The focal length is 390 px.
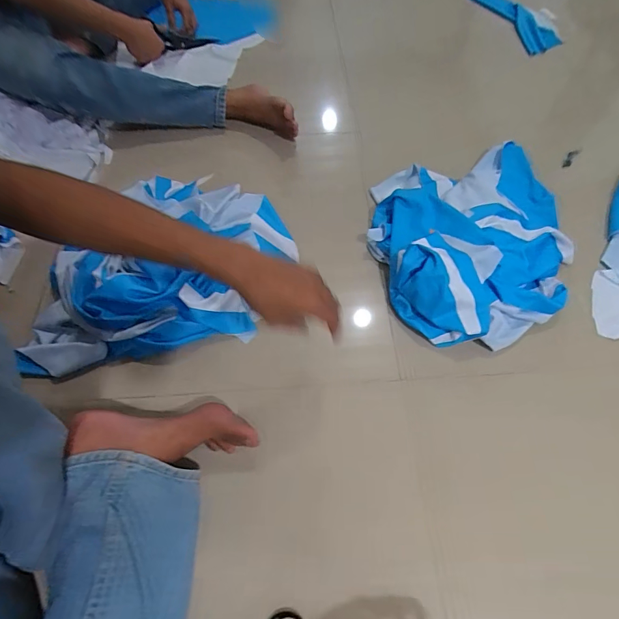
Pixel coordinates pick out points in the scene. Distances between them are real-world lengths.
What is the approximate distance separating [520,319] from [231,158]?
0.708m

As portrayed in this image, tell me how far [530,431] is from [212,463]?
456 mm

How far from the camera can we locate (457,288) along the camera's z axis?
0.599 metres

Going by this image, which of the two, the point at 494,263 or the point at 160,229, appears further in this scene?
the point at 494,263

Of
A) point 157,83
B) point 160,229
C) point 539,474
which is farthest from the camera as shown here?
point 157,83

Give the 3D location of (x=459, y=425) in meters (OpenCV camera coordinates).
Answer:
(0.222, 0.173, 0.578)

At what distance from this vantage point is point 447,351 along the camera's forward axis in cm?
62.0

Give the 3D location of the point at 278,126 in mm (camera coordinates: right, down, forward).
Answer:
(-70, -411, 876)

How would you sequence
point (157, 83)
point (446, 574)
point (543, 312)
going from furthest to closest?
point (157, 83) → point (543, 312) → point (446, 574)

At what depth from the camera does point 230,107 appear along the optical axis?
35.78 inches

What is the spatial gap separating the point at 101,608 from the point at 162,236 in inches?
14.90

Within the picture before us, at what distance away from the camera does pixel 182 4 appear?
1189 millimetres

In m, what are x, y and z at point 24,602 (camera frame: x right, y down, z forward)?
(-0.318, 0.327, 0.435)

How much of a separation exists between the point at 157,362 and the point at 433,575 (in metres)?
0.488

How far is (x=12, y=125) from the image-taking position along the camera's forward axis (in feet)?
3.037

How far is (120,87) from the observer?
0.877 metres

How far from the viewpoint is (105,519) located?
16.64 inches

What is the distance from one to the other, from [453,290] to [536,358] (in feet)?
0.542

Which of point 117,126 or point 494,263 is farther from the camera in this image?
point 117,126

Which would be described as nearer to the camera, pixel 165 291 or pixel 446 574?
pixel 446 574

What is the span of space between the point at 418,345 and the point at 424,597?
0.334m

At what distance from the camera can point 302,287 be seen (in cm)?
44.5

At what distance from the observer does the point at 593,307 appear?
655 mm
